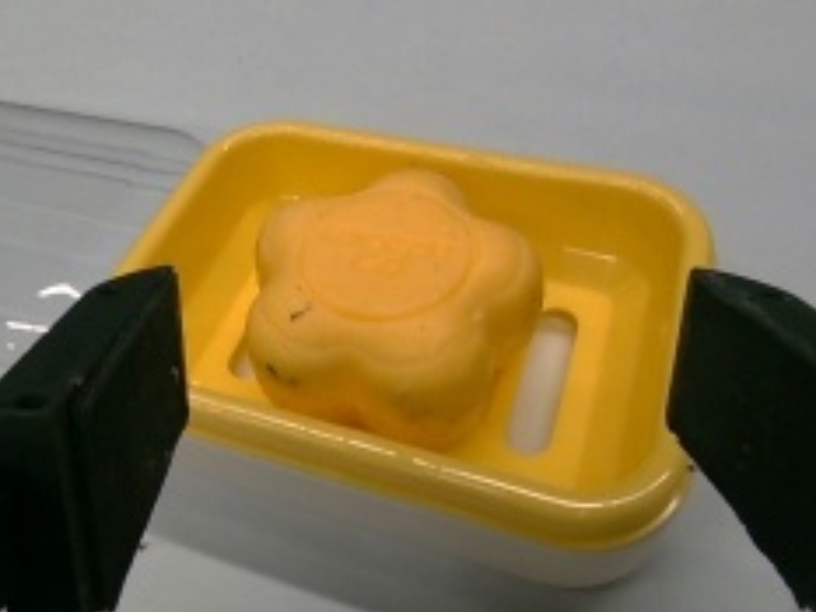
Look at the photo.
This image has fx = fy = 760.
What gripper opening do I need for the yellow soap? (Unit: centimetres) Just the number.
6.0
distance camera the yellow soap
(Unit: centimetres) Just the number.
14.9
